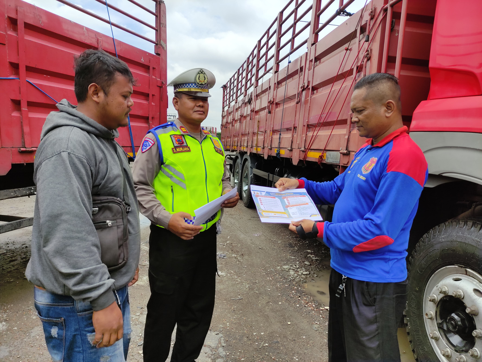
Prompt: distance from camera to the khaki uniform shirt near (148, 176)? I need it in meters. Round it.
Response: Approx. 1.65 m

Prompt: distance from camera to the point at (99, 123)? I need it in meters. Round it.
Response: Approx. 1.19 m

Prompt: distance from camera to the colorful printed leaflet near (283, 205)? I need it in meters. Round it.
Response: Approx. 1.65 m

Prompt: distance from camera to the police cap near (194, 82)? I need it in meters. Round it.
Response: Approx. 1.79 m

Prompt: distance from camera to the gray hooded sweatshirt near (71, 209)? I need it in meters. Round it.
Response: Approx. 1.02 m

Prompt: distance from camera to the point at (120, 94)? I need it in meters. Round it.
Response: Approx. 1.20 m

